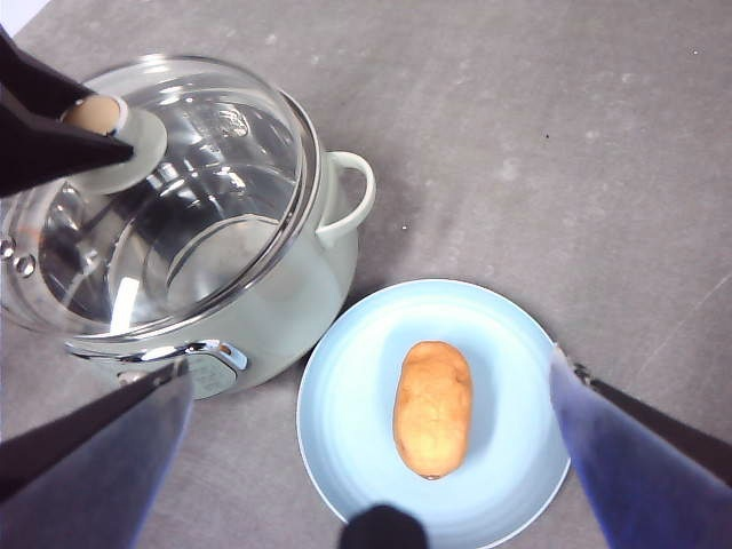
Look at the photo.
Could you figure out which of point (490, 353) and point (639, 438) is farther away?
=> The farther one is point (490, 353).
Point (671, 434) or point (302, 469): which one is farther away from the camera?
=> Point (302, 469) is the farther one.
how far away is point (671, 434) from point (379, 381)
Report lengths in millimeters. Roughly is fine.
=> 326 millimetres
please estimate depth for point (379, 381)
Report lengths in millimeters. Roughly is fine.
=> I'd say 411 millimetres.
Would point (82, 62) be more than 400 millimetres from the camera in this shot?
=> yes
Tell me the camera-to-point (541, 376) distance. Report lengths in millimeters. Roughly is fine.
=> That's 389 millimetres.
